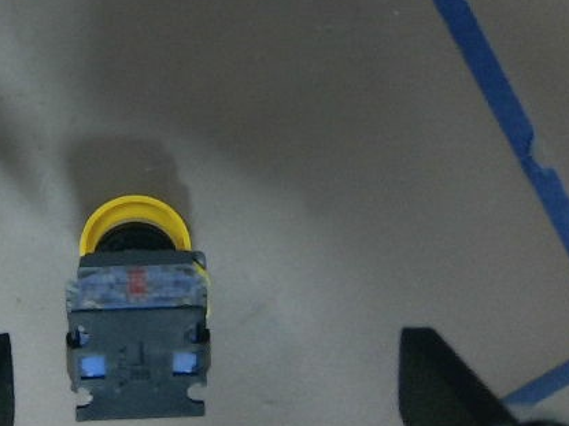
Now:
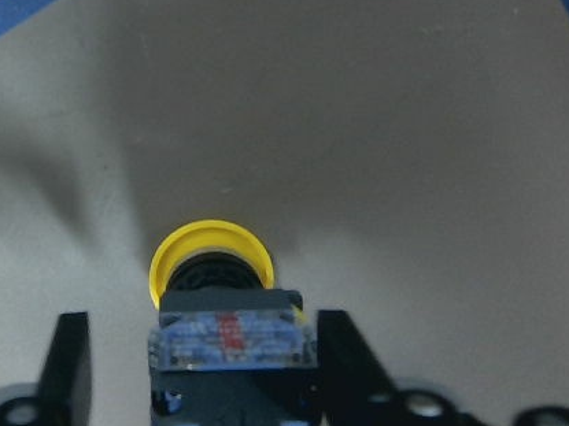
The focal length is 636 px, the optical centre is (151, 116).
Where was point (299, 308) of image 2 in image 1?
[201, 266]
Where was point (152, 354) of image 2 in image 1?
[69, 300]
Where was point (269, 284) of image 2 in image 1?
[183, 249]
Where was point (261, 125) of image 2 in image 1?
[178, 110]
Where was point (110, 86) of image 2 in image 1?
[44, 75]
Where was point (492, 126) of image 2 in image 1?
[379, 111]
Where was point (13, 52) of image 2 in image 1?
out of view
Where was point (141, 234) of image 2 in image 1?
[74, 209]
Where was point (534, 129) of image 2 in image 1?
[414, 114]
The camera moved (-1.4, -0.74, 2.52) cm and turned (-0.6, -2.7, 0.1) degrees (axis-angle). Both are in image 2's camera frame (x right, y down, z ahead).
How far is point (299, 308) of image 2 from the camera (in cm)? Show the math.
Match in image 1: (201, 266)
Lens distortion: small
Without the rotation = (201, 266) rotated by (0.6, 2.7, -0.1) degrees = (231, 260)
Disparity in x = 231 - 299 = -68 px
Pixels from centre = 231 - 151 = 80 px
Depth = (focal length * move right - pixels from centre * move ahead) / disparity = (636 * (-1.4) - 80 * 2.52) / (-68) = (-890.4 - 201.6) / (-68) = -1092 / (-68) = 16.1 cm
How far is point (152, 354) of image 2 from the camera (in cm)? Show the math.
Match in image 1: (69, 300)
Lens distortion: small
Without the rotation = (69, 300) rotated by (0.6, 2.7, -0.1) degrees = (100, 292)
Disparity in y = 292 - 354 = -62 px
Pixels from centre = 292 - 116 = 176 px
Depth = (focal length * move down - pixels from centre * move ahead) / disparity = (636 * (-0.74) - 176 * 2.52) / (-62) = (-470.64 - 443.52) / (-62) = -914.16 / (-62) = 14.7 cm
